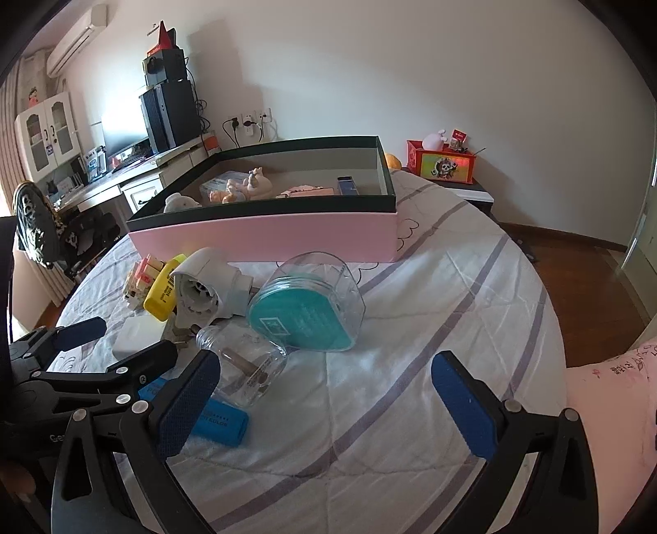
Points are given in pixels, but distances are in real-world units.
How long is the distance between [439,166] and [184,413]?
1306 mm

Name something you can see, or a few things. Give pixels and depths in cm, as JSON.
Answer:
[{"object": "bed", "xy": [431, 288], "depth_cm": 17.6}]

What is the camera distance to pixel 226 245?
216 millimetres

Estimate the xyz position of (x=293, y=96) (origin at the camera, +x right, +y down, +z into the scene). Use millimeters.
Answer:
(-160, -972, 1068)

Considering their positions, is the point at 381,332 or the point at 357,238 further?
the point at 357,238

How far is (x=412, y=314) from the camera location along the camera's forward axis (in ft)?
0.529

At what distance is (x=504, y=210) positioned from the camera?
1.327 meters

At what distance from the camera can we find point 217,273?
15.8cm

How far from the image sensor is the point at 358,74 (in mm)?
953

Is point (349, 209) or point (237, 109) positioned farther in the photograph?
point (237, 109)

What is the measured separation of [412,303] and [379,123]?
130.1 centimetres

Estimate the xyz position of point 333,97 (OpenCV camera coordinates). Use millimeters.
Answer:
(51, -948, 1058)

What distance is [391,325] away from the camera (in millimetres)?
157

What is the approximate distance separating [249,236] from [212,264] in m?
0.054

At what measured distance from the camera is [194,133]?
1.086 m

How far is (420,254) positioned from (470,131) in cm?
138.7

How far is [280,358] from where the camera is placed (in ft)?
0.481

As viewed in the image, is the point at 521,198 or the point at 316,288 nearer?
the point at 316,288
